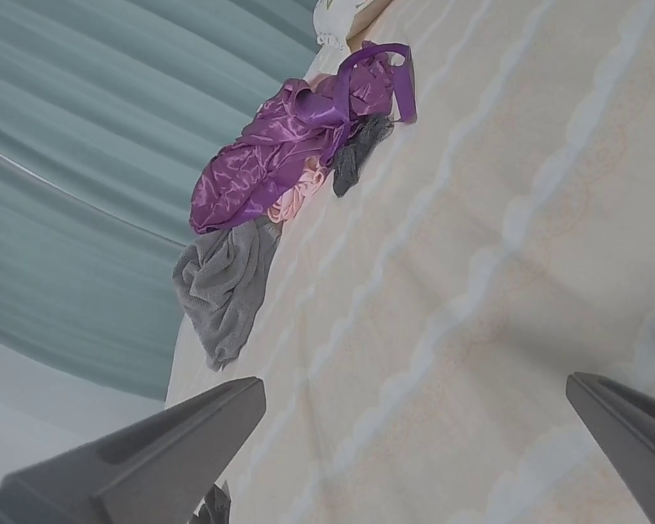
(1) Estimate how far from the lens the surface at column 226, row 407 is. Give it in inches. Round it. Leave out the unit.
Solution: 3
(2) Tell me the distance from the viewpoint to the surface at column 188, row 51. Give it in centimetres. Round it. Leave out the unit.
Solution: 128
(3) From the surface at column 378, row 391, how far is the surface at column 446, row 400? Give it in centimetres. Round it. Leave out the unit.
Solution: 5
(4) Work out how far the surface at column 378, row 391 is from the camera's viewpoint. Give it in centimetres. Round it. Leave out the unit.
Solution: 18
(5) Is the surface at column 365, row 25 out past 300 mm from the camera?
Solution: Yes
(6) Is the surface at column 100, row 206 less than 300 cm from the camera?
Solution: Yes
